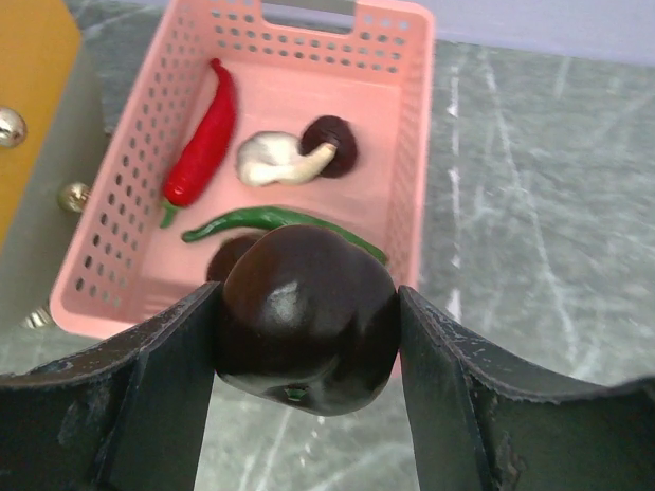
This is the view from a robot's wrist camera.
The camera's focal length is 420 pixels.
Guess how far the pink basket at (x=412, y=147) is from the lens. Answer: Around 30.9 centimetres.
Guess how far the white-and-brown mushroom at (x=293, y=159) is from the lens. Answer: Around 34.1 centimetres.
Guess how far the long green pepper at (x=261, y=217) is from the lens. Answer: Around 32.1 centimetres.
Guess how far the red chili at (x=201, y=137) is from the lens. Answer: Around 34.2 centimetres.
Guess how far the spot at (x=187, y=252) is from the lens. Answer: Around 33.2 centimetres.
